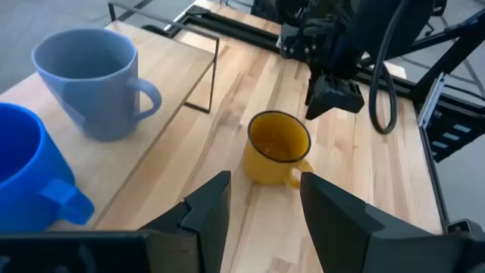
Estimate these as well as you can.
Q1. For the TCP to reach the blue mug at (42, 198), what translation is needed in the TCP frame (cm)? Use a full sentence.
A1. From the current fingertip position, the blue mug at (42, 198) is reached by moving 15.9 centimetres to the left, 4.7 centimetres down and 5.6 centimetres forward.

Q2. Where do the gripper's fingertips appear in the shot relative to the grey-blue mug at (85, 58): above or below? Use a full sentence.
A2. In the shot, the gripper's fingertips are below the grey-blue mug at (85, 58).

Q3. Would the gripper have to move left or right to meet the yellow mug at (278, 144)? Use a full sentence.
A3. Horizontally, the yellow mug at (278, 144) is offset from the gripper to the right.

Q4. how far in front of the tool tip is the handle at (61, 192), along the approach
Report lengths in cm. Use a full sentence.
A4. The approach-axis offset between the TCP and the handle at (61, 192) is 5.0 centimetres.

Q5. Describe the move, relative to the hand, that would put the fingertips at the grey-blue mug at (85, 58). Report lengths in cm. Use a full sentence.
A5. Relative to the gripper's fingertips, the grey-blue mug at (85, 58) is positioned 18.0 centimetres to the left, 4.8 centimetres up and 17.4 centimetres forward.

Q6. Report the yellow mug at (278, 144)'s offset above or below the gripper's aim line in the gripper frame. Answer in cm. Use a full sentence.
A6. The gripper's vertical error to the yellow mug at (278, 144), expressed in its own frame, is 13.2 centimetres down.

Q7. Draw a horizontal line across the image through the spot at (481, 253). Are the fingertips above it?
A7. Yes.

